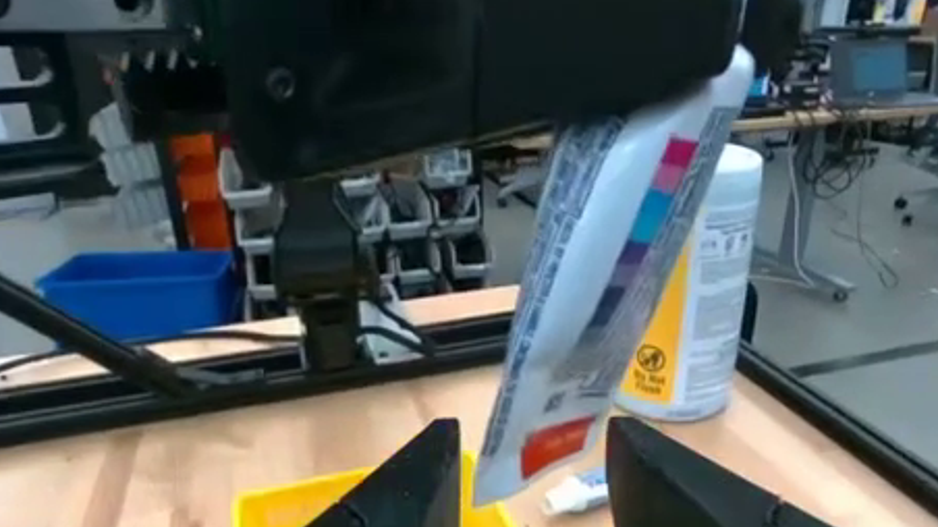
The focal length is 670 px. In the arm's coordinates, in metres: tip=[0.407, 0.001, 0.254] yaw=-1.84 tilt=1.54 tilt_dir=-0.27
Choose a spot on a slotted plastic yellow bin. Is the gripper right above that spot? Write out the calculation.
Slotted plastic yellow bin: pixel (277, 511)
Spot straight below the gripper: (531, 443)
Gap right in the image ≈ -0.139 m
Gap up in the image ≈ 0.242 m (as if seen from straight overhead; perspective puts the point's pixel below the landing spot)
Image right, in the arm's axes = (cos(yaw), sin(yaw)) = (cos(-1.84), sin(-1.84)) = (-0.266, -0.964)
Image up, in the arm's axes = (-sin(yaw), cos(yaw)) = (0.964, -0.266)
Move = gap right · image right + gap up · image up = -0.139 · (-0.266, -0.964) + 0.242 · (0.964, -0.266) = (0.270, 0.070) m
Target = tip + move = (0.407, 0.001) + (0.270, 0.070) = (0.677, 0.071) m
Distance to move = √(0.270² + 0.070²) = 0.279 m
Lined up (within 0.02 m)? 0.279 ≥ 0.02, so no
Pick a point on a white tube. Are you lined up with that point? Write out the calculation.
White tube: pixel (631, 167)
Spot straight below the gripper: (531, 443)
Gap right in the image ≈ 0.016 m
Gap up in the image ≈ 0.000 m
Image right, in the arm's axes = (cos(yaw), sin(yaw)) = (cos(-1.84), sin(-1.84)) = (-0.266, -0.964)
Image up, in the arm's axes = (-sin(yaw), cos(yaw)) = (0.964, -0.266)
Move = gap right · image right + gap up · image up = 0.016 · (-0.266, -0.964) + 0.000 · (0.964, -0.266) = (-0.004, -0.015) m
Target = tip + move = (0.407, 0.001) + (-0.004, -0.015) = (0.403, -0.014) m
Distance to move = √((-0.004)² + (-0.015)²) = 0.016 m
Lined up (within 0.02 m)? 0.016 < 0.02, so yes
